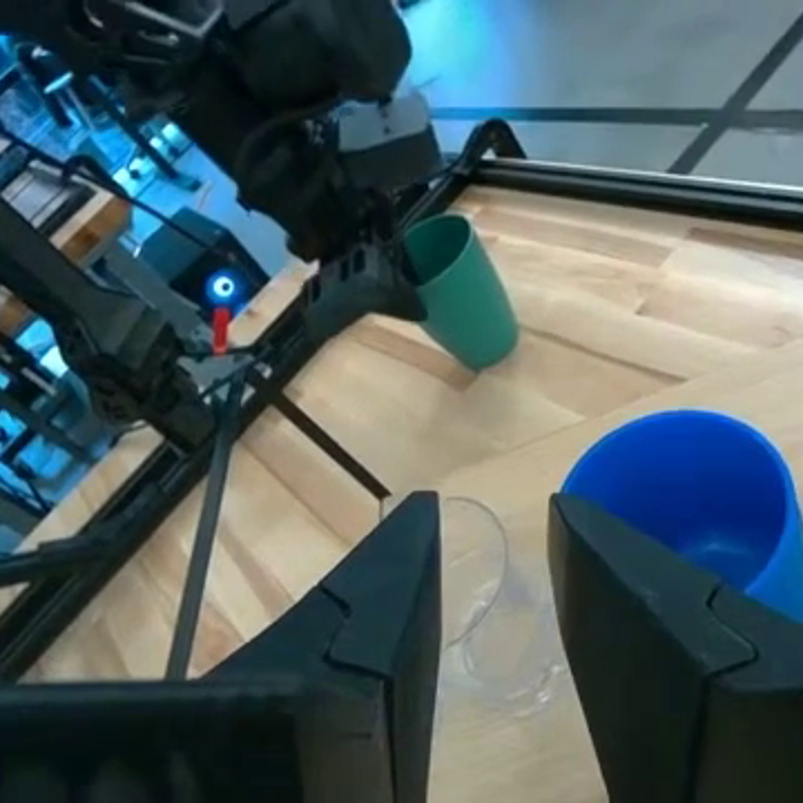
What is the lateral distance, with direction, from the gripper tips to the mug at [694, 525] (millimeters)? No need to be exact. Answer: right by 97 mm
How far does the TCP still need to travel forward to reach the level of the mug at [694, 525] (millimeters)? No need to be exact. Answer: 178 mm
Give the up/down error between the gripper's forward axis and the mug at [694, 525], measured in the wrist camera view. Answer in millimeters. No need to be exact. Answer: down by 105 mm
